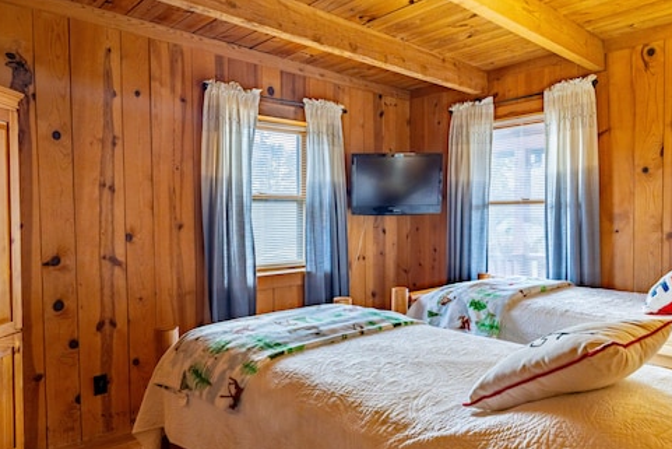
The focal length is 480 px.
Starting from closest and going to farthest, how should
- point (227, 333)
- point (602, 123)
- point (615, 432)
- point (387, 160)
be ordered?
point (615, 432) < point (227, 333) < point (602, 123) < point (387, 160)

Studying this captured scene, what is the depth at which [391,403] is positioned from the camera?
131 cm

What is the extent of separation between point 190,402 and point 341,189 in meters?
2.28

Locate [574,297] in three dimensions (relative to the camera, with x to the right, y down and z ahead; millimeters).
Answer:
(1468, 446, 2846)

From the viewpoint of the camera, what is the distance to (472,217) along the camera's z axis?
3864 mm

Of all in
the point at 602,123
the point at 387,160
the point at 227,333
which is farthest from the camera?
the point at 387,160

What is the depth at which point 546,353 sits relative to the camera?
3.85 feet

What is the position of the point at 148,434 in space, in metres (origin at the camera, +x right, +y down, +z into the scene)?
(-0.81, 0.91, 2.10)

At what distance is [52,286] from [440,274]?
2977mm

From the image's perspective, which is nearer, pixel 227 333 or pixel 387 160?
pixel 227 333

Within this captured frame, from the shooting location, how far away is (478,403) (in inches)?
48.3

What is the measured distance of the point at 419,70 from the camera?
346 centimetres

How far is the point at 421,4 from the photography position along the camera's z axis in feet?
9.18

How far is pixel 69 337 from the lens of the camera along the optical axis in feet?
9.06

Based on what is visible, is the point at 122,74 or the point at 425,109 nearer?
the point at 122,74

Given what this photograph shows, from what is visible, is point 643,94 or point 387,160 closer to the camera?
point 643,94

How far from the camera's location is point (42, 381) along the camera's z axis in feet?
8.76

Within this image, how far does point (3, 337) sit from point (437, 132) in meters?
3.48

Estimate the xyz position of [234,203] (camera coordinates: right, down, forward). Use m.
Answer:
(-0.68, -0.14, 3.25)

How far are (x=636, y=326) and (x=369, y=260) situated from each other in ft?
10.2

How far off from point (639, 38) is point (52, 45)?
3570 mm

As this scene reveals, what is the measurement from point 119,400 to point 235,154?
1.69 m

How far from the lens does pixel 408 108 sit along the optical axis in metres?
4.56
